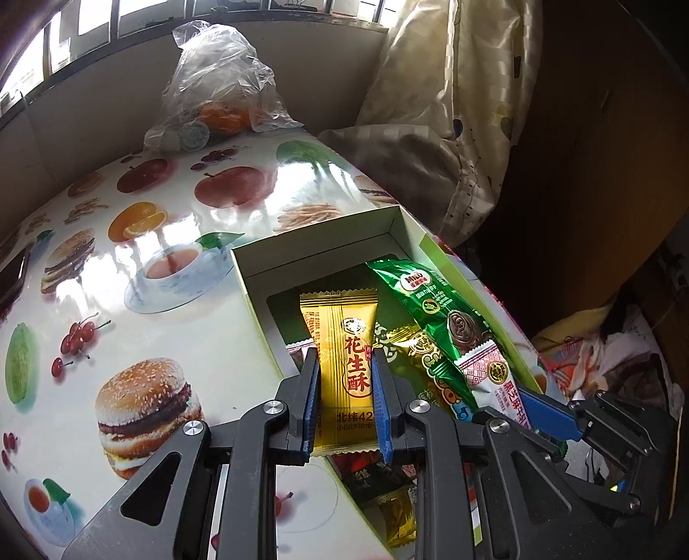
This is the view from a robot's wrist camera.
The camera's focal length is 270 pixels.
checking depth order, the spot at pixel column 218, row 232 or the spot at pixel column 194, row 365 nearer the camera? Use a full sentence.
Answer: Between the spot at pixel column 218, row 232 and the spot at pixel column 194, row 365, the one more in the foreground is the spot at pixel column 194, row 365.
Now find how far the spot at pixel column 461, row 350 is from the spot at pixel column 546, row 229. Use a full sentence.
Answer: Measured point to point, the spot at pixel column 546, row 229 and the spot at pixel column 461, row 350 are 29.4 inches apart.
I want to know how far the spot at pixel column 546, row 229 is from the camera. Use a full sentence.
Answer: The camera sees the spot at pixel column 546, row 229 at a depth of 24.0 inches.
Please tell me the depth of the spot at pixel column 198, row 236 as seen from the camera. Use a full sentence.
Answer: The estimated depth of the spot at pixel column 198, row 236 from the camera is 8.5 inches.
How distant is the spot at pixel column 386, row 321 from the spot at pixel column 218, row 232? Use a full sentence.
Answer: Taking depth into account, the spot at pixel column 218, row 232 and the spot at pixel column 386, row 321 are 6.6 inches apart.
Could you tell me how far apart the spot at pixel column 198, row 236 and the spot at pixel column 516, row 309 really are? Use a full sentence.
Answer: distance from the spot at pixel column 198, row 236 to the spot at pixel column 516, row 309 is roughly 37.6 inches
